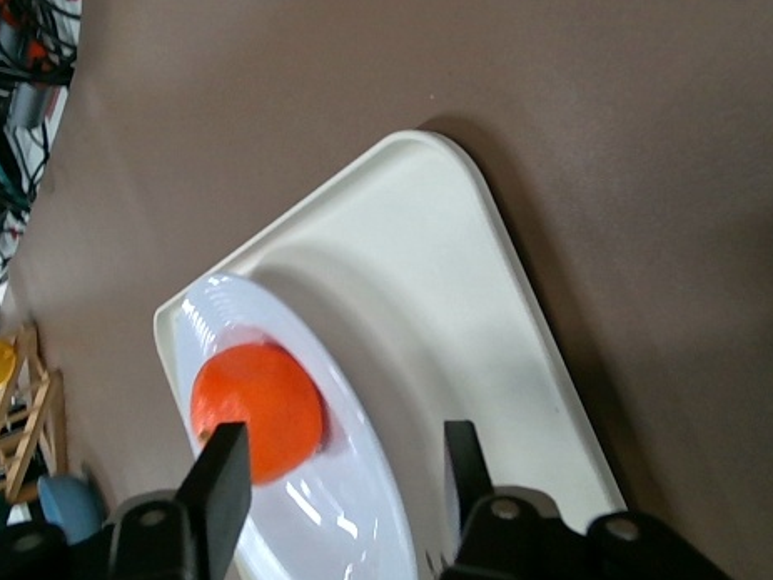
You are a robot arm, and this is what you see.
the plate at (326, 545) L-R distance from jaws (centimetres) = 2.5 to the left
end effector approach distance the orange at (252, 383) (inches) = 6.9
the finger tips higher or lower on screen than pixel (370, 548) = higher
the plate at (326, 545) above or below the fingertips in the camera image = below
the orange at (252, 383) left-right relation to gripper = left
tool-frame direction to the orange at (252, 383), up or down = down
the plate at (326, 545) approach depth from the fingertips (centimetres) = 21.5
